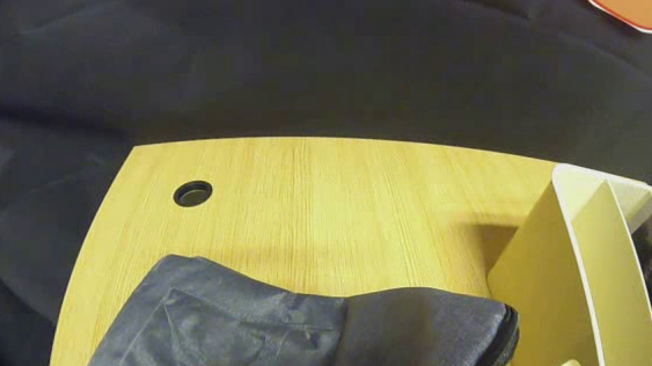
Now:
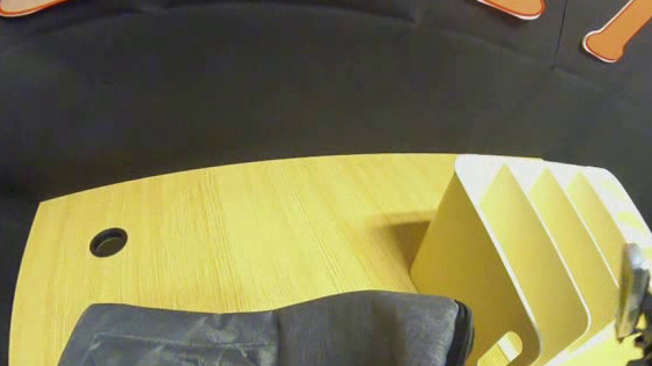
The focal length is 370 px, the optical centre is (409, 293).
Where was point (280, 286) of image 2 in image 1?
[352, 267]
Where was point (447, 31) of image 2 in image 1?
[562, 34]
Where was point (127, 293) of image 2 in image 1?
[200, 246]
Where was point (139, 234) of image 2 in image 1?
[224, 191]
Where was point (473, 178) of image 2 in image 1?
[569, 191]
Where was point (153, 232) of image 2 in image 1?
[238, 191]
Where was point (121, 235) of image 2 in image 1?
[206, 189]
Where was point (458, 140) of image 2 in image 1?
[560, 148]
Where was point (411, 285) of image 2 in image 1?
[485, 291]
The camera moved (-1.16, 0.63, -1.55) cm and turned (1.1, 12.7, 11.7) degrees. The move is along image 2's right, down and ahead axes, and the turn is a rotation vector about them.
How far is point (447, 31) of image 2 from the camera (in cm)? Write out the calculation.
Same point in image 1: (562, 34)
Lens distortion: too large to triangulate
Depth by eye ≈ 42.2 cm
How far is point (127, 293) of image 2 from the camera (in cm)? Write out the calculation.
Same point in image 1: (200, 246)
Lens distortion: too large to triangulate
Depth by eye ≈ 34.4 cm
